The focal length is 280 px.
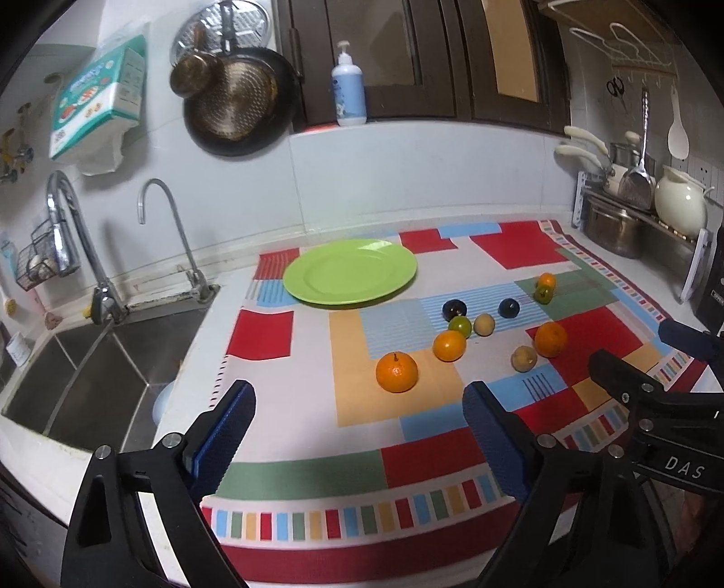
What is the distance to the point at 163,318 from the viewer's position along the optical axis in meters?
0.465

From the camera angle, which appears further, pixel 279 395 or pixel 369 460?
pixel 279 395

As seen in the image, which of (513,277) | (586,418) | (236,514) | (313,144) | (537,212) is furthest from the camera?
(537,212)

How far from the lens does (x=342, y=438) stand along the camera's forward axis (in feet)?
0.727

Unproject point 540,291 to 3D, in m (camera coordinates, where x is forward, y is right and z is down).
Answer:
(0.333, 0.257, -0.023)

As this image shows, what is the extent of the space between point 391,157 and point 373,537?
1.853 ft

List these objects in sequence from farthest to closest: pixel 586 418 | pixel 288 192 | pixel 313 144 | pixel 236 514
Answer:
1. pixel 288 192
2. pixel 313 144
3. pixel 586 418
4. pixel 236 514

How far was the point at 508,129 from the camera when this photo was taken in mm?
457

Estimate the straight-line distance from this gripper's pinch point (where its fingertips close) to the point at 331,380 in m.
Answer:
0.157

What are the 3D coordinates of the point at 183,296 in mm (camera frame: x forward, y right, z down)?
(503, -371, -21)

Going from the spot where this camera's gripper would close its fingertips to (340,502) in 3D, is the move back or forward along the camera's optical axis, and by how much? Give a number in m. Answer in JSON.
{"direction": "forward", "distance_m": 0.042}

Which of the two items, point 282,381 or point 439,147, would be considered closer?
point 282,381

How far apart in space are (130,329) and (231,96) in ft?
1.719

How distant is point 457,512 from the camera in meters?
0.152

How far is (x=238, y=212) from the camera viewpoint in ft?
1.645

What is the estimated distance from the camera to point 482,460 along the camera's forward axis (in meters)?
0.184

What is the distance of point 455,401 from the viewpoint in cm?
23.9

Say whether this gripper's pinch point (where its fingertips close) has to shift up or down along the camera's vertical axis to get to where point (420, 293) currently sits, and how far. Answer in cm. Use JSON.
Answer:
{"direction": "up", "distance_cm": 5.4}

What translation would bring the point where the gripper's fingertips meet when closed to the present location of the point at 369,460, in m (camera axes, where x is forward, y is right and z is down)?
(0.071, 0.009, 0.090)

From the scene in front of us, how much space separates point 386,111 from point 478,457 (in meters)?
0.611

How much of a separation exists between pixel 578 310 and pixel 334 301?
1.169 ft

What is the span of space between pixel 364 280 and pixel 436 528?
35.1 centimetres

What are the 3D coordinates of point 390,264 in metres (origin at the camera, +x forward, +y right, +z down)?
(0.457, 0.053, -0.070)

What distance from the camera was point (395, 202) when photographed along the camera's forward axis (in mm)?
535

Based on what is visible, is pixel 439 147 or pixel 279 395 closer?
pixel 279 395

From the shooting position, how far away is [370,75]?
439 millimetres

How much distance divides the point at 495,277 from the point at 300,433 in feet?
1.192
